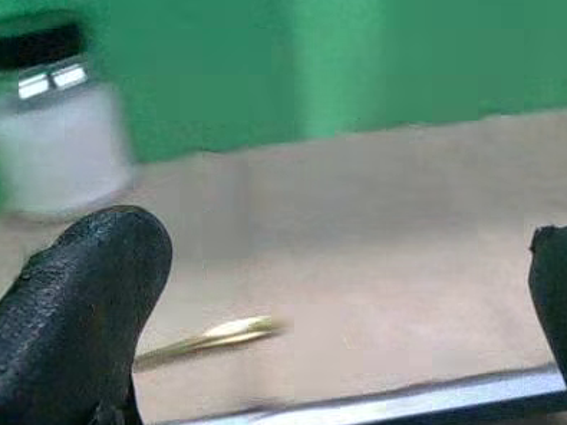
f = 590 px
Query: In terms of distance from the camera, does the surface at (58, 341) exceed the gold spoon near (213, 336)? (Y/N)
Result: N
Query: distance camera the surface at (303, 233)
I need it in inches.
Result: 17 inches
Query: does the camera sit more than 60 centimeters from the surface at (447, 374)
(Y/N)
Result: N
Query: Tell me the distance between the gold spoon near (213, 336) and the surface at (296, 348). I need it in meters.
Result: 0.05 meters
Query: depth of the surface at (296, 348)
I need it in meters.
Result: 0.33 meters
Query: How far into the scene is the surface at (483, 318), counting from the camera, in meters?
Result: 0.33 meters
